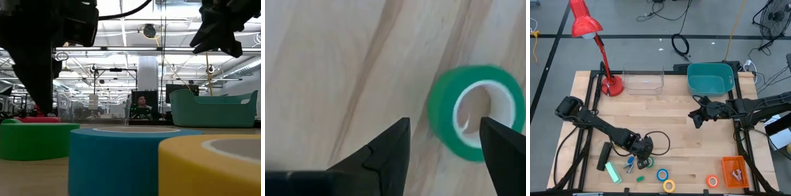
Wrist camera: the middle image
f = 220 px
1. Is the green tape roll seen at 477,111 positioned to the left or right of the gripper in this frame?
To grasp the green tape roll seen at 477,111, the jaws have to slide right.
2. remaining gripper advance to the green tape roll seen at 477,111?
Moving straight along its axis, the tool tip reaches the level of the green tape roll seen at 477,111 after 1.9 in.
